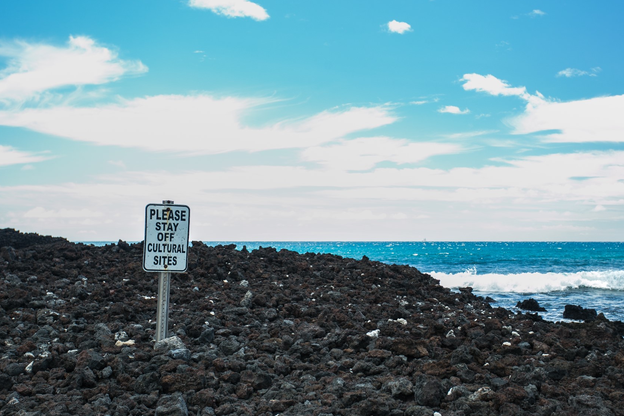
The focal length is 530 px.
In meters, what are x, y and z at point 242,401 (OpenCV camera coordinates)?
(-0.72, 2.02, 5.66)

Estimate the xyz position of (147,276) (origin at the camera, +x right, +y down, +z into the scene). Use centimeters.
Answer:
(-379, 158, 1252)

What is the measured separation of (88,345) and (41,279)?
5.18 meters

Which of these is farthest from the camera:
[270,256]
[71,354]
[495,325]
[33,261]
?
[270,256]

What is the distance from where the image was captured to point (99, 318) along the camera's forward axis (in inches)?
351

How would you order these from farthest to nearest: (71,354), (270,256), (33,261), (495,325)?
(270,256), (33,261), (495,325), (71,354)

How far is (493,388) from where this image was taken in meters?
5.89

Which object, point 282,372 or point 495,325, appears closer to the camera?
point 282,372

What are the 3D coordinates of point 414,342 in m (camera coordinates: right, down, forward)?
(1.37, 1.80, 7.16)

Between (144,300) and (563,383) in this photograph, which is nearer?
(563,383)

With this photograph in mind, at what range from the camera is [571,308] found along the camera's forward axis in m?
14.8

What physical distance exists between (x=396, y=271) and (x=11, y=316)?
10.4 meters

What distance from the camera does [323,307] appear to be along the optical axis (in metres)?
9.94

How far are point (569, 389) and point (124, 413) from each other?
4884 mm

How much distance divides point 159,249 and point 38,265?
7.18 metres

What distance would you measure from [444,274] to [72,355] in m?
27.0

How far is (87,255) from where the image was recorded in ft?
47.2

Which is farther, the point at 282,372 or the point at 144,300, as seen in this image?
the point at 144,300

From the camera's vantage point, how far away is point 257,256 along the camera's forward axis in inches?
612

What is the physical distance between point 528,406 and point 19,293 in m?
8.54

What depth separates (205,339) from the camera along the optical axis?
25.2 ft

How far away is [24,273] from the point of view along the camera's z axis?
11961 millimetres

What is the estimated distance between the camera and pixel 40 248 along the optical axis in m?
15.1
